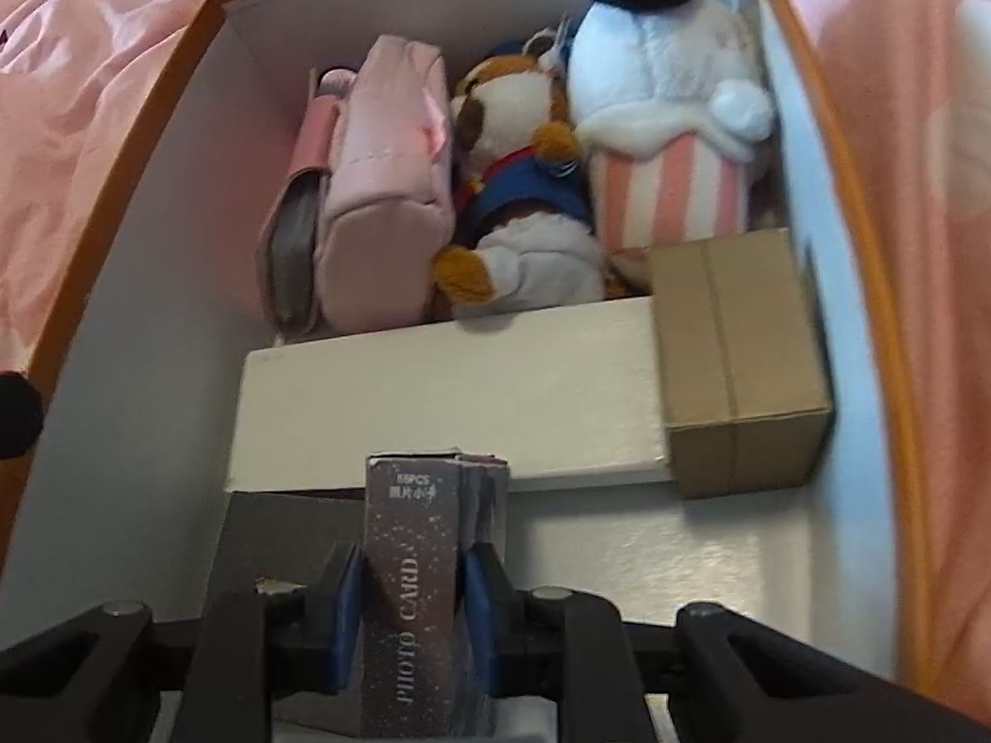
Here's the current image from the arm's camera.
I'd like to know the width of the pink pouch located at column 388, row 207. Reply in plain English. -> Best guess: 1.5 in.
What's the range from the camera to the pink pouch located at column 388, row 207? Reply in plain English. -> Around 8.2 in.
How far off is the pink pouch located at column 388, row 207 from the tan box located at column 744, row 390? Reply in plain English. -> It's about 4.5 in.
